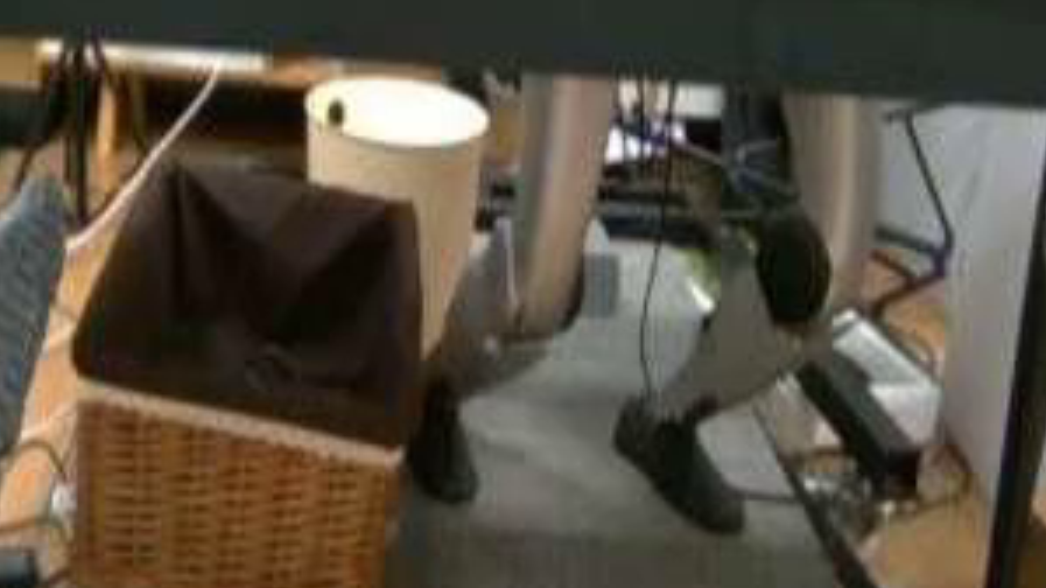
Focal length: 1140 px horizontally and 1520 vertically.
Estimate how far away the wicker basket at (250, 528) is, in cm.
106.0
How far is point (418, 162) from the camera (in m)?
1.444
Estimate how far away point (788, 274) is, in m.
1.203
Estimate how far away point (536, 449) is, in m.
1.440
